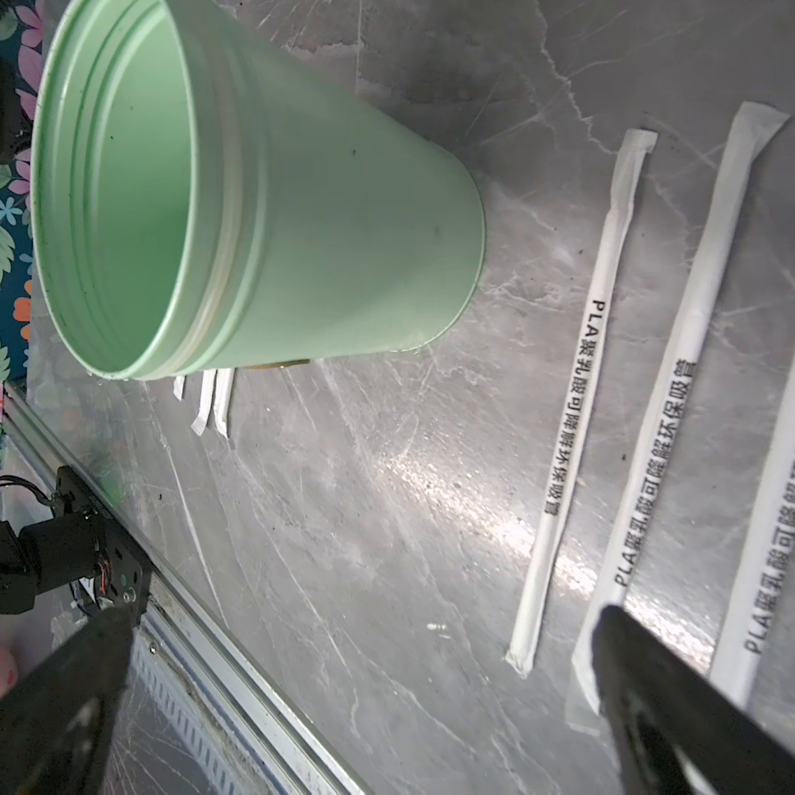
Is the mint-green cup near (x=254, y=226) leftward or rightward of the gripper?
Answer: Left, judging by the image.
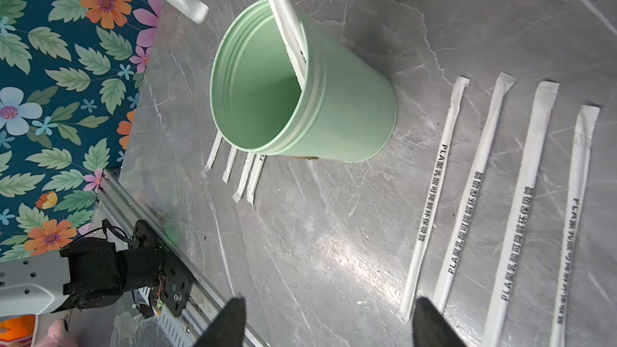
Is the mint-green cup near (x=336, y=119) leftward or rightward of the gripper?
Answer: Right, judging by the image.
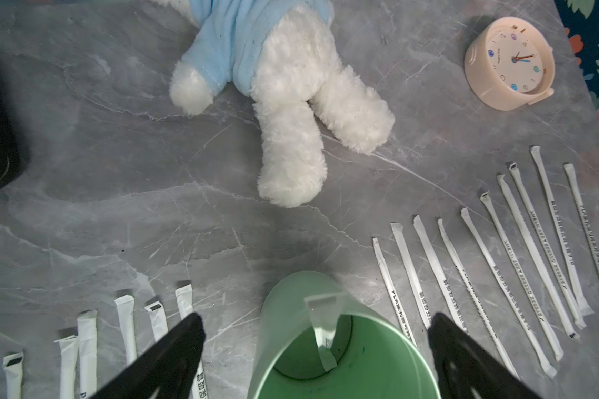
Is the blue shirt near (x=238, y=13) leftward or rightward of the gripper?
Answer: Left, judging by the image.
